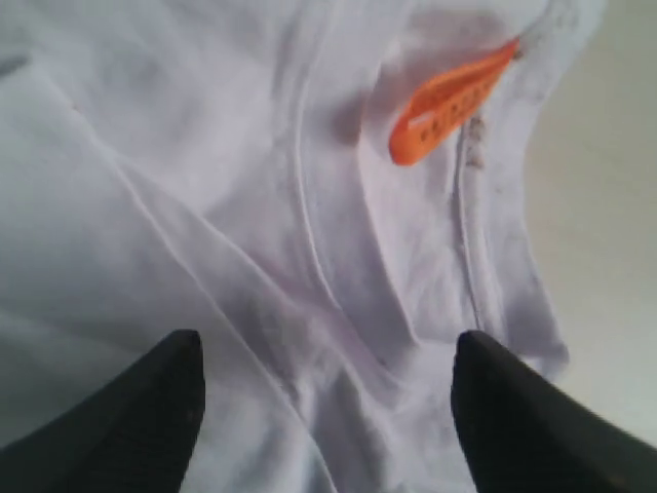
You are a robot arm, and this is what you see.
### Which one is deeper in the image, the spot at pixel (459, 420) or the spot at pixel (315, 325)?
The spot at pixel (315, 325) is more distant.

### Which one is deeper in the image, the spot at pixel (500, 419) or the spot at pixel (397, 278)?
The spot at pixel (397, 278) is more distant.

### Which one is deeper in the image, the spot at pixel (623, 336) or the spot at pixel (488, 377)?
The spot at pixel (623, 336) is more distant.

